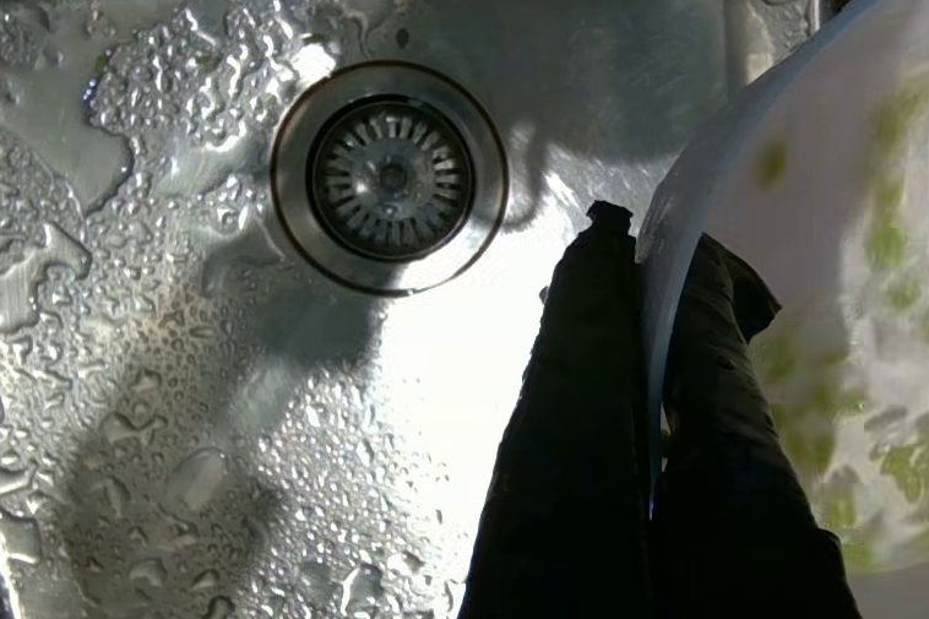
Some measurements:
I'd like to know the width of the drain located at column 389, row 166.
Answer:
Somewhere near 11.0 cm.
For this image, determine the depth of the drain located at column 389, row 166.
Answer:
Approximately 39.0 cm.
